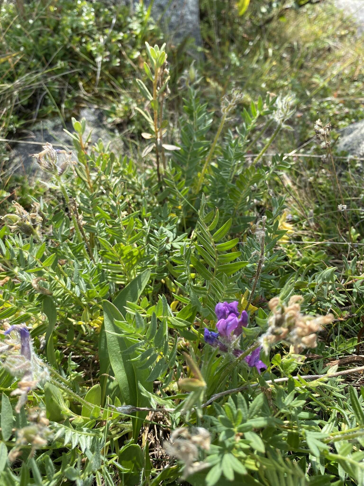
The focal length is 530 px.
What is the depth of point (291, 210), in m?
0.525
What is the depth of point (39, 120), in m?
0.632
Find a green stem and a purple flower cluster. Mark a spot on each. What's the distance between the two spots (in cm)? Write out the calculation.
Green stem: at (210, 154), depth ≈ 46.4 cm
Purple flower cluster: at (232, 332), depth ≈ 30.3 cm
Offset in the image plane ≈ 12.8 cm
Depth offset = 46.4 − 30.3 = 16.1 cm
Distance = √(offset in the image plane² + depth offset²) = √(12.8² + 16.1²) = 20.6 cm
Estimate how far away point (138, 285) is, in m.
0.380
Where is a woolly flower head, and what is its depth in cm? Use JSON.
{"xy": [292, 324], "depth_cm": 26.0}
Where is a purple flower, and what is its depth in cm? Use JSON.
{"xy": [23, 339], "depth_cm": 28.3}
